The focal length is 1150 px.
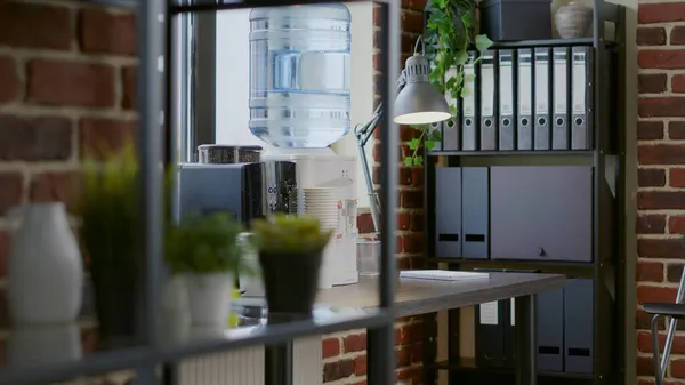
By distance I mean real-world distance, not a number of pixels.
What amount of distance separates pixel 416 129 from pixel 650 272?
1.03 meters

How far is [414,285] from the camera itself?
2.97 meters

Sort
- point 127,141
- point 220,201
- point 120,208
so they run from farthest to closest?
point 220,201
point 127,141
point 120,208

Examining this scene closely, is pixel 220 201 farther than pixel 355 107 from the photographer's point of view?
No

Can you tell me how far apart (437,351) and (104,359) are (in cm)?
342

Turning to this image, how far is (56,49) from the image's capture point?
148cm

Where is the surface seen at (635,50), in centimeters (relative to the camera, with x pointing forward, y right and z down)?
(432, 110, -53)

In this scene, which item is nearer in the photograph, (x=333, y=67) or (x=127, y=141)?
(x=127, y=141)

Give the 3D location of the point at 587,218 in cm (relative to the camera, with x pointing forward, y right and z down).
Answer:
(417, 89, 9)

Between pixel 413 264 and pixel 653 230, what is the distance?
0.91 meters

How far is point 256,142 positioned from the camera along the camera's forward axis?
395cm

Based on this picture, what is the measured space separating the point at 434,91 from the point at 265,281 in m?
1.80

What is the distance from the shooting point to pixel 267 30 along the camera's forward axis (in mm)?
3922

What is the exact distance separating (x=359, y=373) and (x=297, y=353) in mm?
589

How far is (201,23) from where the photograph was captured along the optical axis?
12.3ft

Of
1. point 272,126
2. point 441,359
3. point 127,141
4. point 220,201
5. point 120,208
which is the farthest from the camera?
point 441,359

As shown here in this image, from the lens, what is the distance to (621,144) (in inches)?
170

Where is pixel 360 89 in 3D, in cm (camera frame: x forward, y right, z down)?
(418, 6, -37)

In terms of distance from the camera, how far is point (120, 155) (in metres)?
1.49

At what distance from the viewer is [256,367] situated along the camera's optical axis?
3254 mm

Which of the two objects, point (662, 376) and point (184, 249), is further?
point (662, 376)

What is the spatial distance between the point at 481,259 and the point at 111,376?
9.31ft

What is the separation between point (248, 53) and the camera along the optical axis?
12.7 ft
